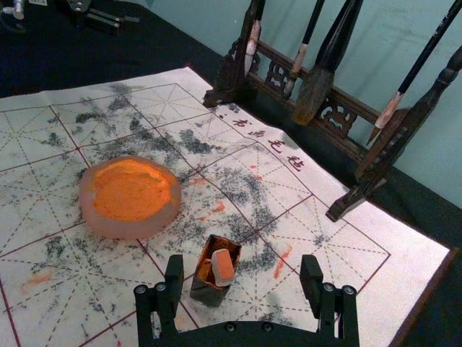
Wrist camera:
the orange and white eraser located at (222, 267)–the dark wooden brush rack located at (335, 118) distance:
0.233 meters.
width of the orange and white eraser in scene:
0.014 meters.
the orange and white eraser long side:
0.024 meters.
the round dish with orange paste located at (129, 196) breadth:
0.092 meters.
